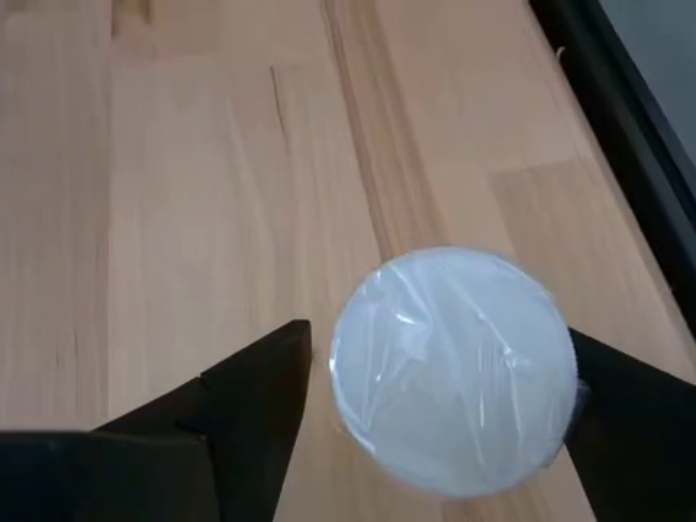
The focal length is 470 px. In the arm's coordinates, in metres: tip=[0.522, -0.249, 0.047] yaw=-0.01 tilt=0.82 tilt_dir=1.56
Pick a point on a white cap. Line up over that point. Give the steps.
White cap: pixel (454, 370)
Going straight down, the gripper lands at: (429, 347)
Gap right in the image ≈ 0.003 m
Gap up in the image ≈ -0.011 m
Image right, in the arm's axes = (cos(yaw), sin(yaw)) = (cos(-0.01), sin(-0.01)) = (1.000, -0.010)
Image up, in the arm's axes = (-sin(yaw), cos(yaw)) = (0.010, 1.000)
Move = gap right × image right + gap up × image up = 0.003 × (1.000, -0.010) + (-0.011) × (0.010, 1.000) = (0.003, -0.011) m
New position = tip + move = (0.522, -0.249) + (0.003, -0.011) = (0.525, -0.260) m
Distance to move = √(0.003² + (-0.011)²) = 0.011 m
Lined up before the move (within 0.02 m)? 0.011 < 0.02, so yes
